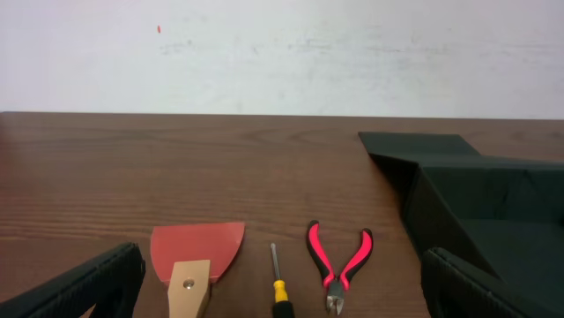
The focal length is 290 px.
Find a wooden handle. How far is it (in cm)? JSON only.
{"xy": [189, 286], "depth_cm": 25.6}
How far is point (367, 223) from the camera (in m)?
0.351
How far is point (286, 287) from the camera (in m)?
0.272
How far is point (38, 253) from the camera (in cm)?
29.7
